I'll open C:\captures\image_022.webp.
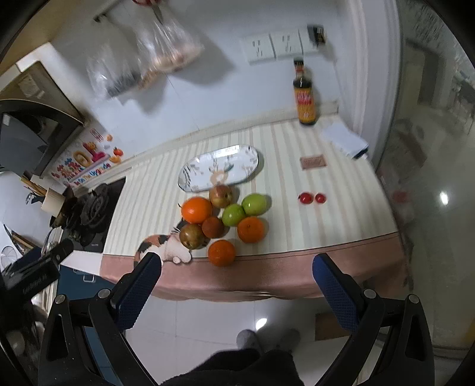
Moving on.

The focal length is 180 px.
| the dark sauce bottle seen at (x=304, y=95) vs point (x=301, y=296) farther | The dark sauce bottle seen at (x=304, y=95). |
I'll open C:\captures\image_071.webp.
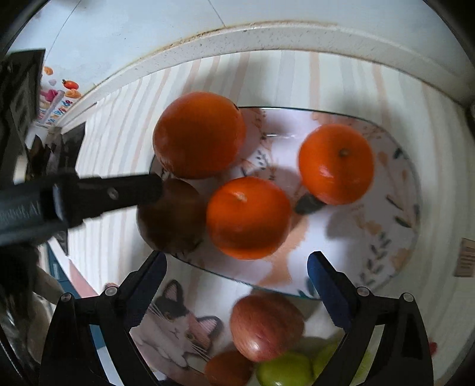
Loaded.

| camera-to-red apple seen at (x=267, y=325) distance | 108 millimeters. |
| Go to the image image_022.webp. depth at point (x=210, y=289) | 407 millimeters. |
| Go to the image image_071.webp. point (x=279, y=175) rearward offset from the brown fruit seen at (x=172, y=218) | 31 millimeters. |
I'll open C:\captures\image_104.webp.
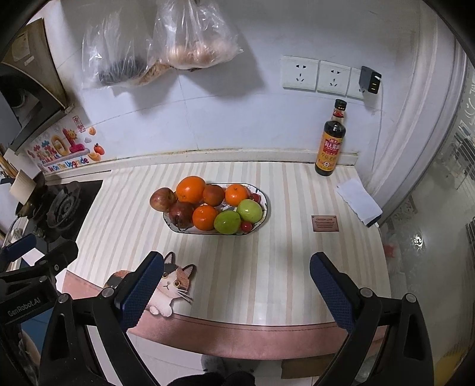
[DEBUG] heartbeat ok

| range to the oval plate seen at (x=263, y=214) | 442 millimeters. |
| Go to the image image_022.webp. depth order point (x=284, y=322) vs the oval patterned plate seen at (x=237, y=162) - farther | Point (x=284, y=322). |
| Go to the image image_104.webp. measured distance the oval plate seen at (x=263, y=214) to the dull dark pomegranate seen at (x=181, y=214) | 197 millimeters. |
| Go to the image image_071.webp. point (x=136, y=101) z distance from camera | 268 millimeters. |
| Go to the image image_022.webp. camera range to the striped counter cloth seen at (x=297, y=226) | 417 millimeters. |
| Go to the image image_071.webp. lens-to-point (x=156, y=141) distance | 130 millimeters. |
